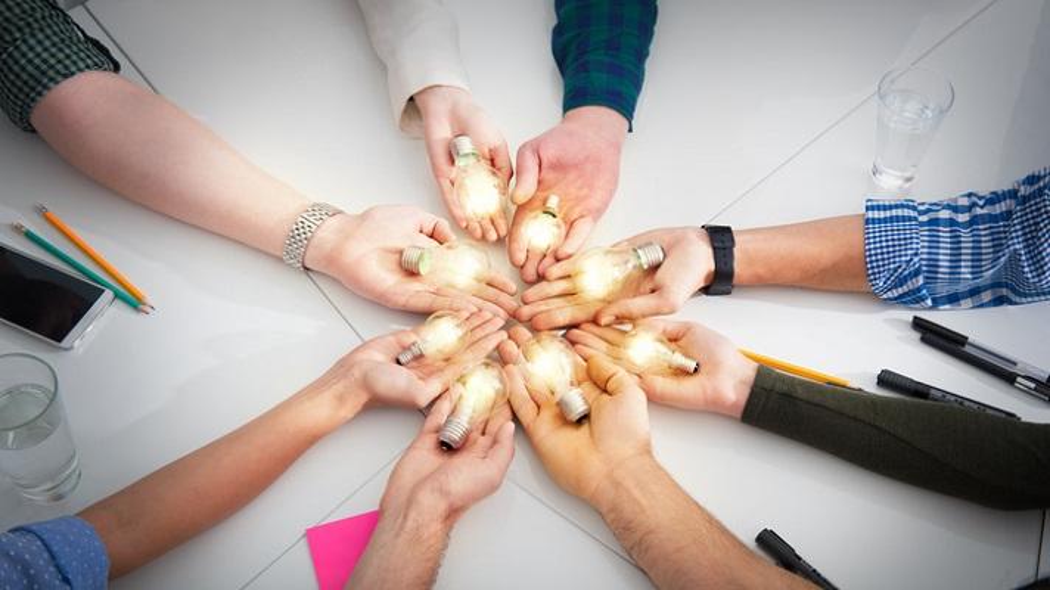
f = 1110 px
> Please estimate the real-world length of the green pencil at pixel column 80, row 267, taking its longest visible dimension. Report lengths in cm. Leave out the unit.
16.3
> Not the length, the width: how wide is the green pencil at pixel column 80, row 267 (cm)? Leave out the unit.
0.8
> Looking at this picture, how long is the black wristwatch at pixel column 721, row 260 (cm)? Leave out the unit.
7.0
> Please estimate the real-world length of the silver bracelet watch at pixel column 306, row 232, taking its longest visible dimension. Report lengths in cm. Leave out the unit.
7.3
